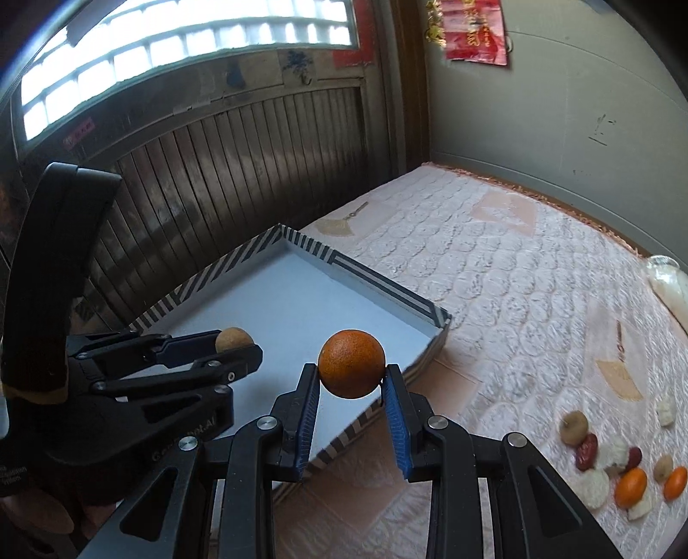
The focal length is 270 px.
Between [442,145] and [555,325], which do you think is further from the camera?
[442,145]

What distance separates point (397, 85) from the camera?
0.47m

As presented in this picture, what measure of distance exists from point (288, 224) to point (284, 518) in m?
0.47

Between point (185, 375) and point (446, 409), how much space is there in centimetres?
16.1

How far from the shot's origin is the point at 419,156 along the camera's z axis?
0.64 meters

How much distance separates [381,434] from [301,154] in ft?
1.52

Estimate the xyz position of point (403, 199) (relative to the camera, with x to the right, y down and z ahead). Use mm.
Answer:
(93, -169, 392)

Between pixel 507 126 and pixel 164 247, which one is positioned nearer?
pixel 164 247

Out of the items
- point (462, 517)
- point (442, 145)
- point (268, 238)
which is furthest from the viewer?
point (442, 145)

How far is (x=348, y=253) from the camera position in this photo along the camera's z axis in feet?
0.99

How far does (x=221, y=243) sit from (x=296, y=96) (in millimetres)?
291

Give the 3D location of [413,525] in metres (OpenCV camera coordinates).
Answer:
(0.041, 0.132, 0.114)

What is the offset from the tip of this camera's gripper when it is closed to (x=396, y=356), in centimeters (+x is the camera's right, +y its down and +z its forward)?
(3.8, 0.3, 7.0)

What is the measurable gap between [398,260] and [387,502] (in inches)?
9.12

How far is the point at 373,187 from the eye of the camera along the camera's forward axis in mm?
620

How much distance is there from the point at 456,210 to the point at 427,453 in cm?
37.1

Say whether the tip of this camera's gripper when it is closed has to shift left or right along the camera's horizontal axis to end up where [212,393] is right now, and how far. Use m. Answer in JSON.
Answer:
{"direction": "left", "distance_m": 0.055}

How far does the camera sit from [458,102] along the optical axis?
49.5cm

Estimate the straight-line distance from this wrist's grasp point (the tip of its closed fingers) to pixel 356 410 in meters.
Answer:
0.06

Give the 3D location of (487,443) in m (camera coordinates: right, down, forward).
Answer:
(0.045, 0.044, 0.067)

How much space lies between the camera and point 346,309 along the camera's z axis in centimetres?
24.0

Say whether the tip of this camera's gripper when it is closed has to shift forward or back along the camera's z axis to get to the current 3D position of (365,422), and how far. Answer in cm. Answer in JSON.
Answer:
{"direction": "forward", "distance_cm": 1.9}

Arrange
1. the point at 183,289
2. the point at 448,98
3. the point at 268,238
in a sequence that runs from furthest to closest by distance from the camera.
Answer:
the point at 448,98, the point at 268,238, the point at 183,289

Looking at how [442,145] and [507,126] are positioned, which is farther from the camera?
[442,145]

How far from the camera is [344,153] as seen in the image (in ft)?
1.65

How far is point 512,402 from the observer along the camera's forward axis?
0.16 meters

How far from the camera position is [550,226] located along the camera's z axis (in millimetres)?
309
